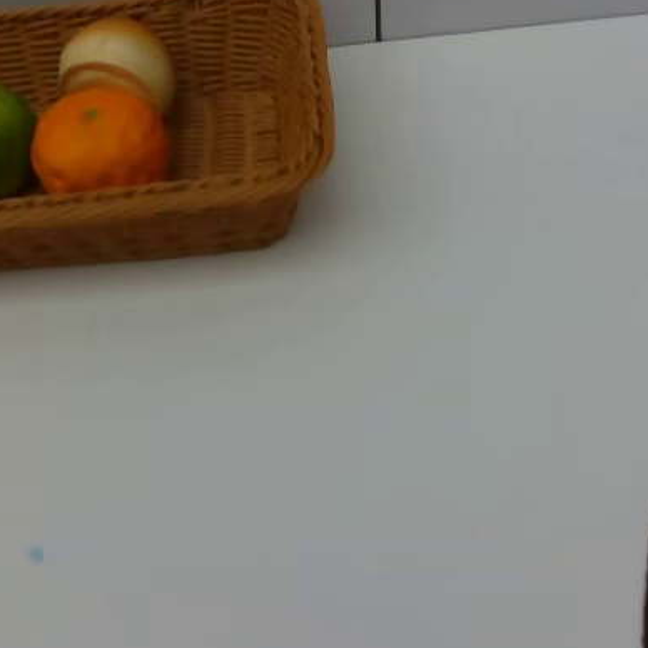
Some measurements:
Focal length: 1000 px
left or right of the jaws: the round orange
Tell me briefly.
Looks like left.

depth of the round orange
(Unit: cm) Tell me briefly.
That's 53.0 cm.

